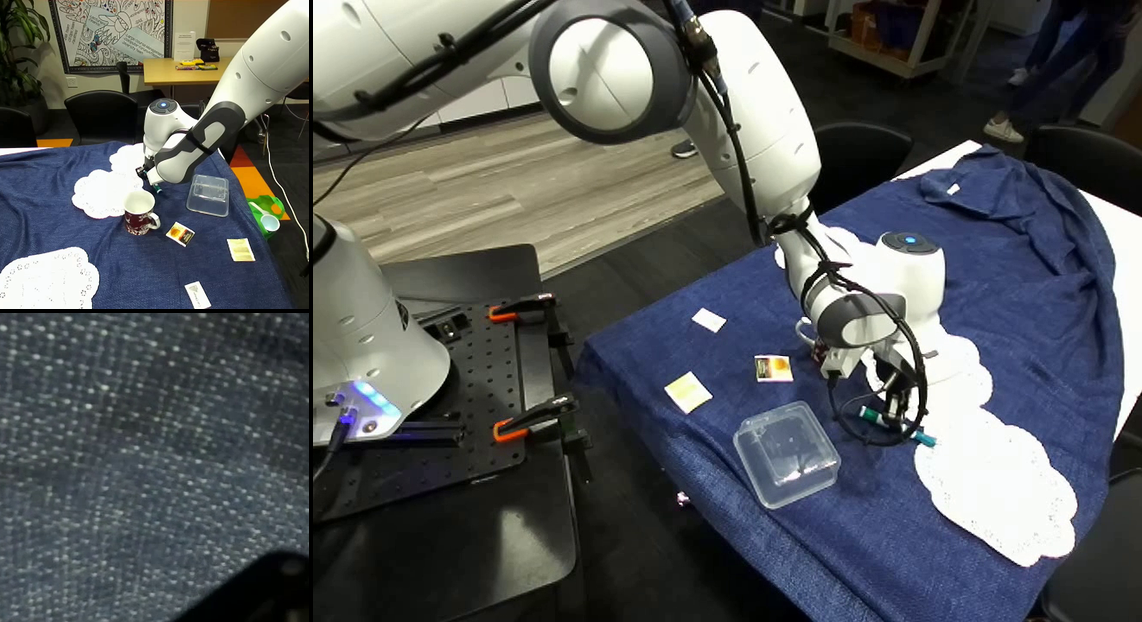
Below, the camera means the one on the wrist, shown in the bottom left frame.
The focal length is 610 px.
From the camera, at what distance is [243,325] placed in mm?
148

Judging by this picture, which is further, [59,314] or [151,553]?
[151,553]

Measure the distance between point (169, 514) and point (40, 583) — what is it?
6.0 centimetres

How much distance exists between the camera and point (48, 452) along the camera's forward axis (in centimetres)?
18.8

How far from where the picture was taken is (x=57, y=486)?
0.643 feet

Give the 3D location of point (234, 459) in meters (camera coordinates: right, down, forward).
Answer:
(0.023, -0.002, 0.176)

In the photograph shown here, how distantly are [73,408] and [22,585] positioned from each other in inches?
3.25

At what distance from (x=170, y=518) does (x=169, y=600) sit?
4.0 cm

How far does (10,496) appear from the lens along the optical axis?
7.95 inches

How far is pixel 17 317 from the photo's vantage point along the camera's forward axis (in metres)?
0.161

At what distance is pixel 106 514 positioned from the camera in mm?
200

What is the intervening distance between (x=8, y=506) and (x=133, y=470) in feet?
0.143

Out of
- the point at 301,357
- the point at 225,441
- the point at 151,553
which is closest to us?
the point at 301,357

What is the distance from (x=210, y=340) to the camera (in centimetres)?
15.3

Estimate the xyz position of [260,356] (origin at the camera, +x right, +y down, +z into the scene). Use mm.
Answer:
(27, -28, 153)

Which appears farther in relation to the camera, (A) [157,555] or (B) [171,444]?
(A) [157,555]

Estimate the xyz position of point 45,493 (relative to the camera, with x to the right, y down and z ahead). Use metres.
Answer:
(-0.032, 0.008, 0.199)

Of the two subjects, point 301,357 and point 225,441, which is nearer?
point 301,357

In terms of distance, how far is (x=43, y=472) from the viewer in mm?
193

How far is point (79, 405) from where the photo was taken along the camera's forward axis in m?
0.174

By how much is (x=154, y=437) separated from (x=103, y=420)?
1.5cm

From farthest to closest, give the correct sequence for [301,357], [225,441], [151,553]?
[151,553] > [225,441] > [301,357]

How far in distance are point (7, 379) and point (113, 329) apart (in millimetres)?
34
